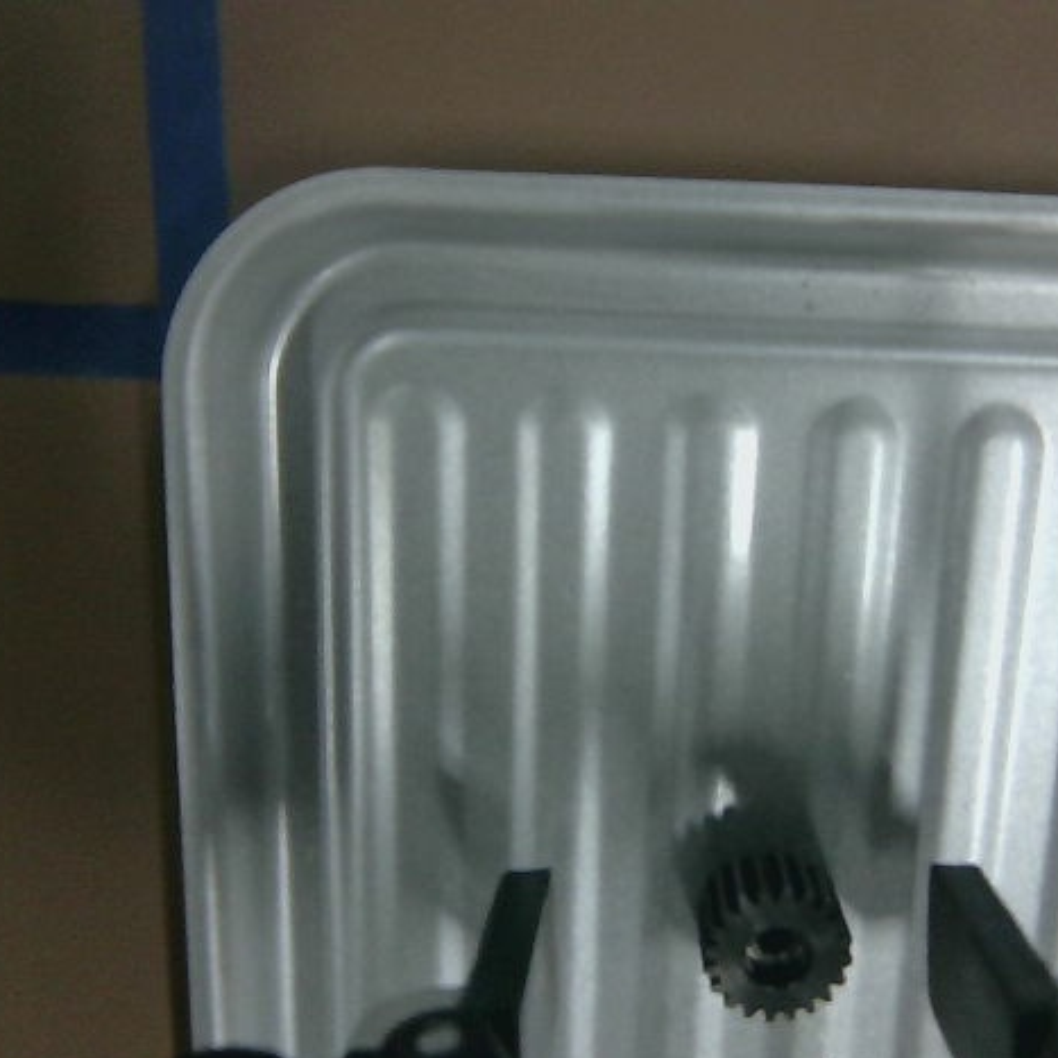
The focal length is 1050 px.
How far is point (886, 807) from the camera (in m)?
0.158
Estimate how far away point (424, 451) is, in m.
0.147
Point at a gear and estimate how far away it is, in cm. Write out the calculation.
Location: (775, 939)
Edge pixels: (700, 943), (846, 924)
Apparent span = √((846 - 700)² + (943 - 924)²) = 147 px
Real span ≈ 2.1 cm
Depth = focal length × real span / apparent span = 1050 × 2.1 / 147 = 15.0 cm
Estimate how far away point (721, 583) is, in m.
0.151
